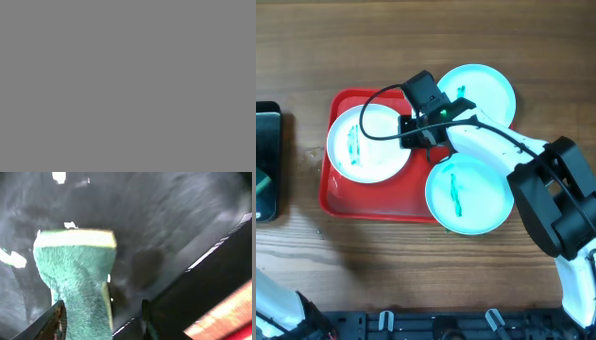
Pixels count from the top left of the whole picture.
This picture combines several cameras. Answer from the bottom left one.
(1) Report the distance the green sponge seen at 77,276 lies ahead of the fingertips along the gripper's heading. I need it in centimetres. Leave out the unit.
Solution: 3.6
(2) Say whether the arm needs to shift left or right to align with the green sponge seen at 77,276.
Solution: left
